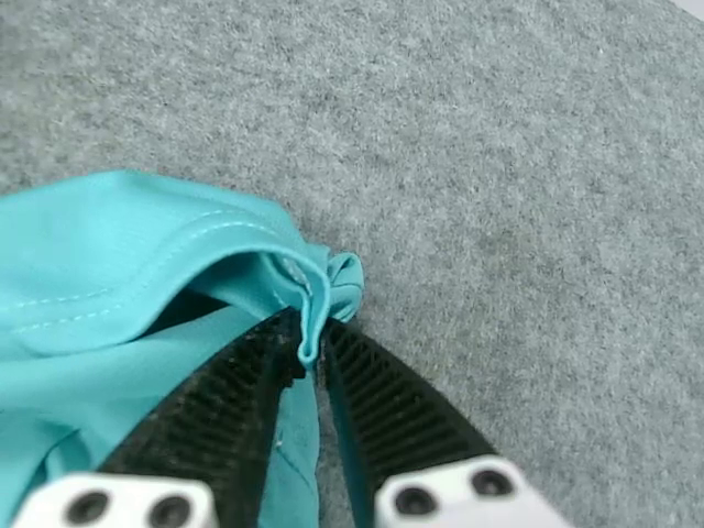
Seen from the camera, point (113, 388) lies at a depth of 0.132 m.
Seen from the camera, point (395, 422) lies at a depth of 0.095 m.
Along the optical axis, point (609, 174) lies beyond point (392, 369) by 0.122 m.
Of point (611, 131) and point (117, 195), the lower depth value goes to point (117, 195).
The range from the camera to point (282, 318) is 0.134 m.
